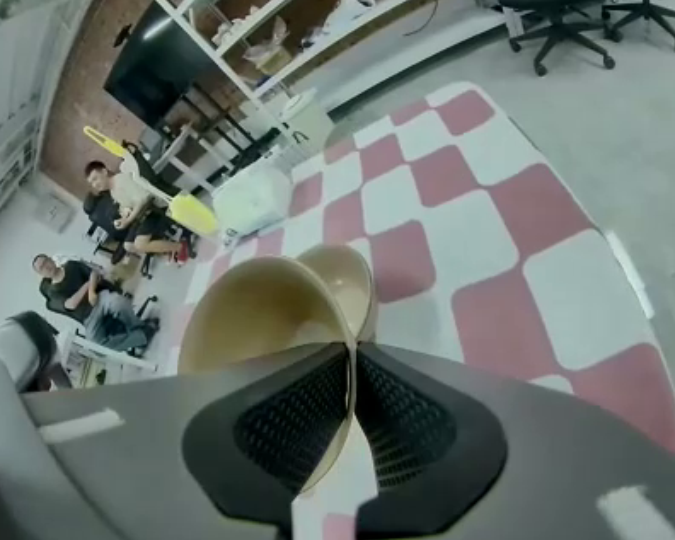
Query: in the picture how much farther away the surface at (338,196) is than the resting bowl at (348,276)
Measure in m. Round it.
Result: ~0.11 m
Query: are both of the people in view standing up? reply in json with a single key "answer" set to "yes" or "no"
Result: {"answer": "no"}
Query: Find out if the held bowl at (256,310) is farther than 0.071 m from the camera
True or false?
Result: true
Query: how far apart the surface at (220,155) and the held bowl at (256,310)
Measure in m. Round it.
Result: ~3.21 m
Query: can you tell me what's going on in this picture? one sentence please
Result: a gripper is holding a cream bowl by its rim over a table with a pink and white checkered cover, with another bowl behind it and two people sitting off to the left.
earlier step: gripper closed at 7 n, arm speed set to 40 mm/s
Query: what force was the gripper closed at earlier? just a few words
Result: closed at 7 n
Query: How far is the surface at (522,104) from me, looking through this camera? Measure in m. Round it.
Result: ~0.91 m
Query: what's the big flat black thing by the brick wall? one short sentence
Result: it looks like a tv or monitor screen.
